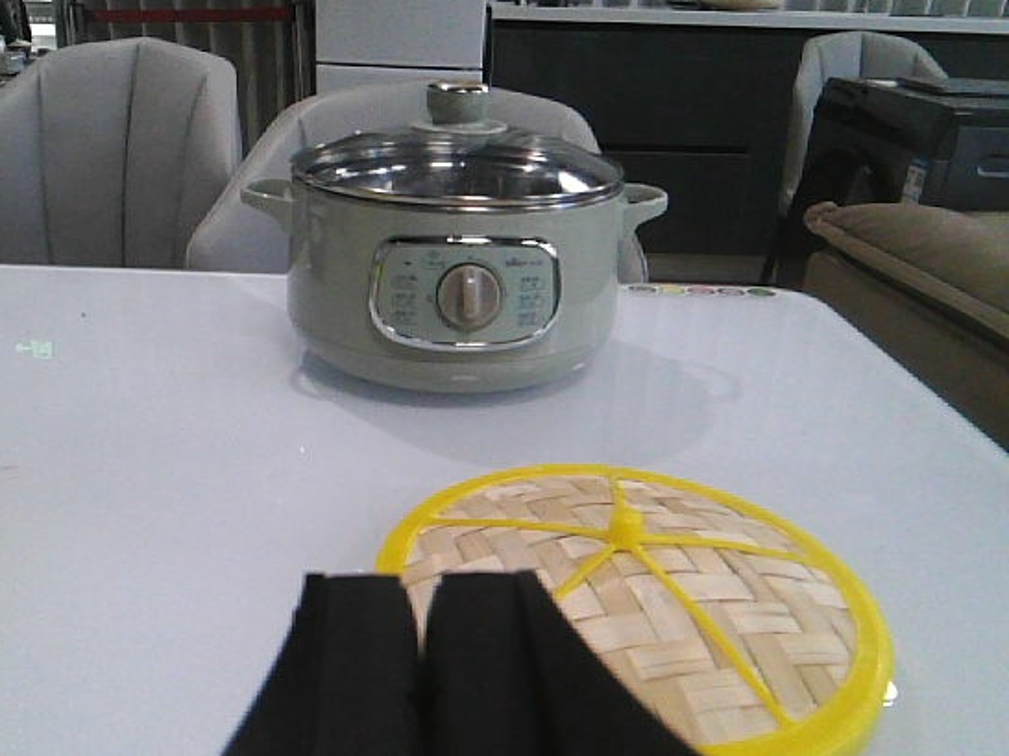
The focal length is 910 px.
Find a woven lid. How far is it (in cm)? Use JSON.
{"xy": [716, 609], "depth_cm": 36.9}
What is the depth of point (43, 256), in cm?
154.5
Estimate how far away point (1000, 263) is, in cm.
122.8
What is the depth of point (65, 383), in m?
0.637
